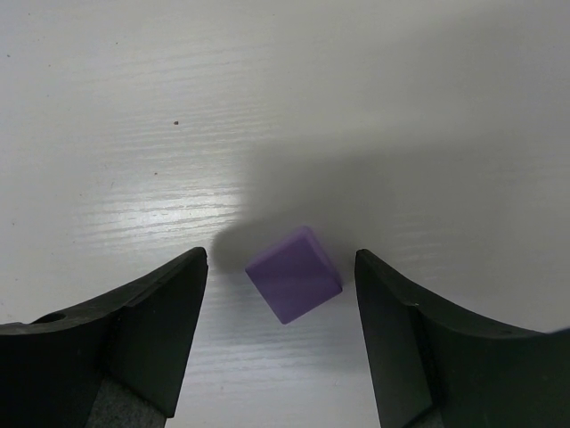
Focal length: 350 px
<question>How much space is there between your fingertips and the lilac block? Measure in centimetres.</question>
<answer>The lilac block is 1.5 cm away.</answer>
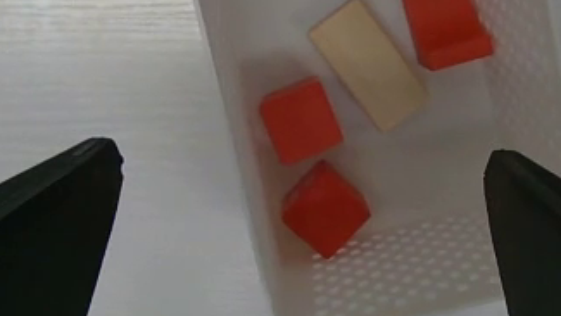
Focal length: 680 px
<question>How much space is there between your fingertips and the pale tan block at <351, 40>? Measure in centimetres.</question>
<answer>The pale tan block at <351, 40> is 16.4 cm away.</answer>
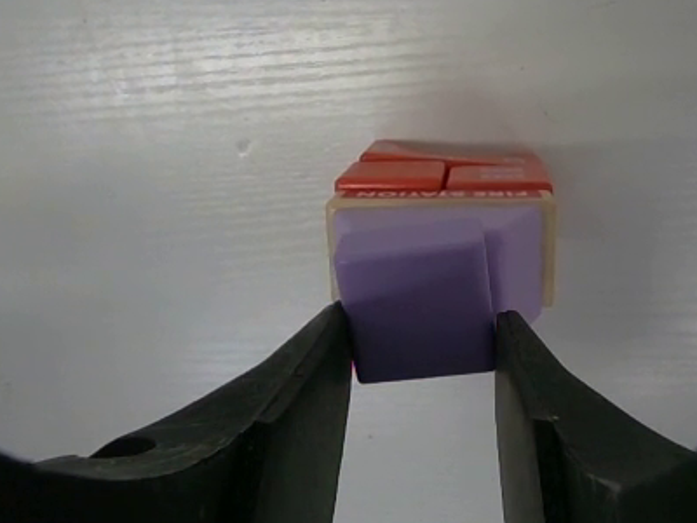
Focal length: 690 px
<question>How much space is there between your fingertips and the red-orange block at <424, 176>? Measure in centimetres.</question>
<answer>The red-orange block at <424, 176> is 5.9 cm away.</answer>
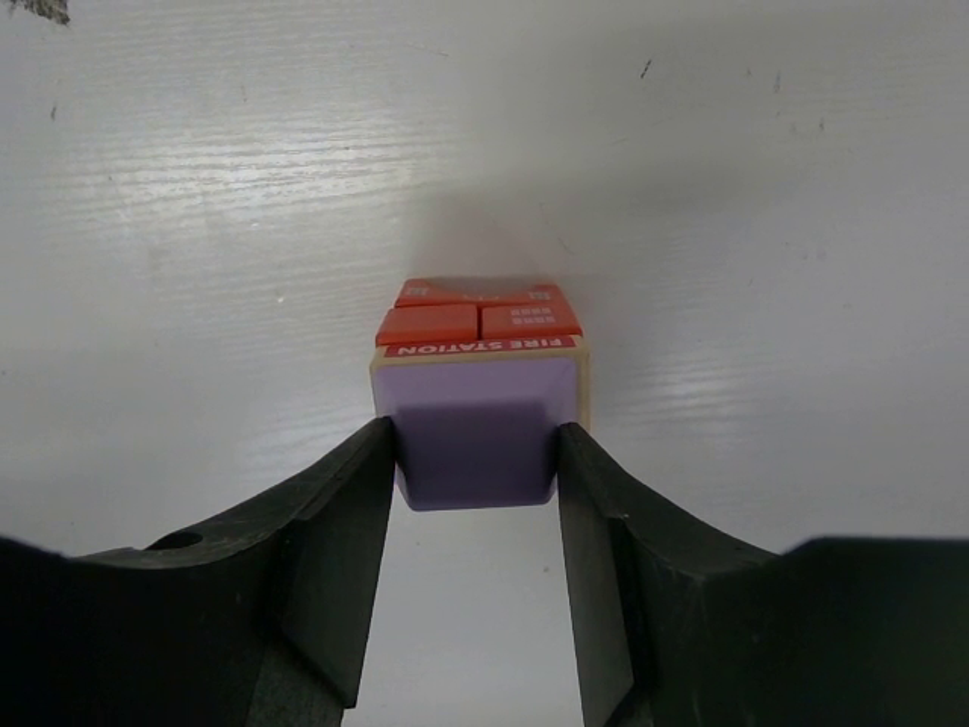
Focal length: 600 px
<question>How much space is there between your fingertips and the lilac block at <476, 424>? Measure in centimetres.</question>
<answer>The lilac block at <476, 424> is 0.9 cm away.</answer>
